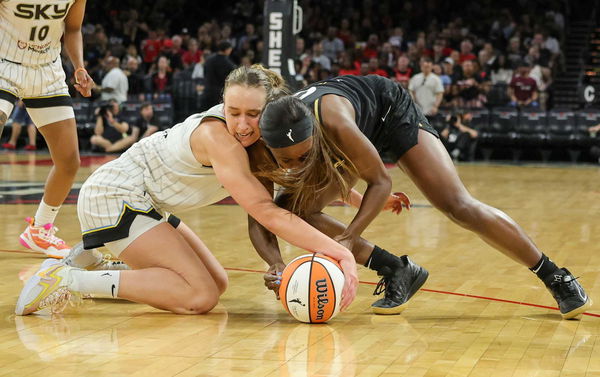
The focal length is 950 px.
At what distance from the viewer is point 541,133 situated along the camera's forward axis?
15.4 metres

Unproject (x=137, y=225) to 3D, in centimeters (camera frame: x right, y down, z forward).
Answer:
(-72, 16, 425)

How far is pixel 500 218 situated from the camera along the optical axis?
13.9 feet

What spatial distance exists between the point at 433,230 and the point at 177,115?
32.2 feet

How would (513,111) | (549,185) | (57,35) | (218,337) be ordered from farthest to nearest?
(513,111)
(549,185)
(57,35)
(218,337)

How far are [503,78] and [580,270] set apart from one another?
11.2 metres

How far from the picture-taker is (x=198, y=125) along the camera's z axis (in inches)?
162

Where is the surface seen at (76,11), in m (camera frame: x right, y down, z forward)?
(-1.32, -1.04, 5.62)

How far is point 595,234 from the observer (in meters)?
7.20

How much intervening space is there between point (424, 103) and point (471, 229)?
37.7 ft

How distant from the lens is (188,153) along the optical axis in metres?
4.18

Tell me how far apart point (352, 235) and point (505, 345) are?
78 cm

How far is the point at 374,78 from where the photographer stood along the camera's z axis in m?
4.50

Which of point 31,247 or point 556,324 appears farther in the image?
point 31,247

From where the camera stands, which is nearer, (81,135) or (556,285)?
(556,285)

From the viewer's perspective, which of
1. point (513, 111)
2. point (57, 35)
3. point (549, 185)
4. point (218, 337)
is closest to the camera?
point (218, 337)

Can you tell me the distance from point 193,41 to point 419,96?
524 cm

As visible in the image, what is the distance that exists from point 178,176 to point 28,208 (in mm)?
4317

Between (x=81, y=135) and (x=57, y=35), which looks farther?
(x=81, y=135)

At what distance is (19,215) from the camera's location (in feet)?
25.3

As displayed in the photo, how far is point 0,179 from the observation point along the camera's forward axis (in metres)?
10.9

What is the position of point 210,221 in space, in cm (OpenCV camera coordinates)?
(-72, 27, 771)

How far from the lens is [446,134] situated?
15484mm
